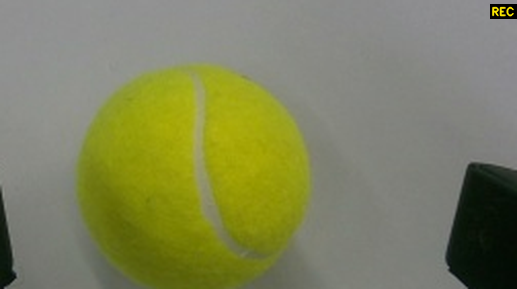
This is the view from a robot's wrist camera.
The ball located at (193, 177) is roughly 6cm across.
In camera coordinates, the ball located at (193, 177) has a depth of 10cm.
